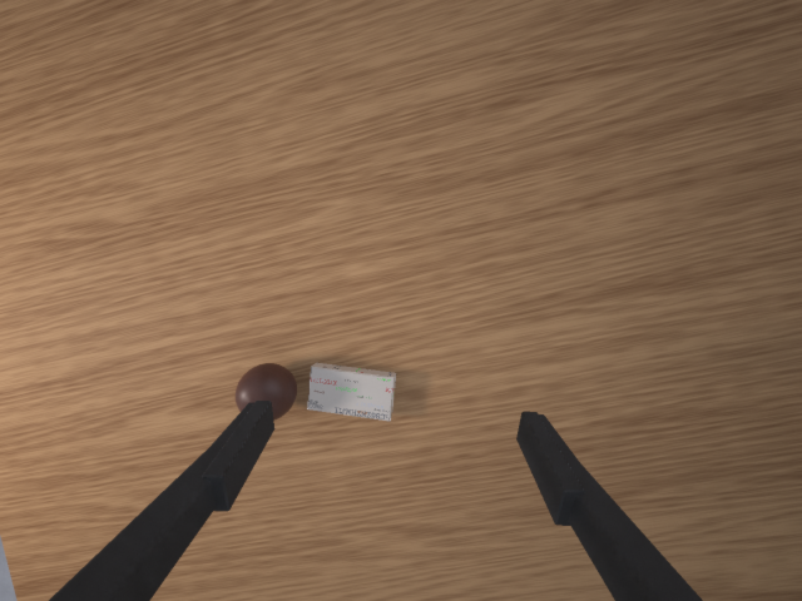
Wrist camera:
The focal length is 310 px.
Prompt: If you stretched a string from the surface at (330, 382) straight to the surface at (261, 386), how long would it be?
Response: ~4 centimetres

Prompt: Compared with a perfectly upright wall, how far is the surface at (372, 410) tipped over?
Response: ~90 degrees

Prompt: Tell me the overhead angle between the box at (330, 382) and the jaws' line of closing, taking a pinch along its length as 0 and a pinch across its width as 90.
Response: ~3 degrees

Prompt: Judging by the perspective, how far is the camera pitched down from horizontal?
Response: ~84 degrees

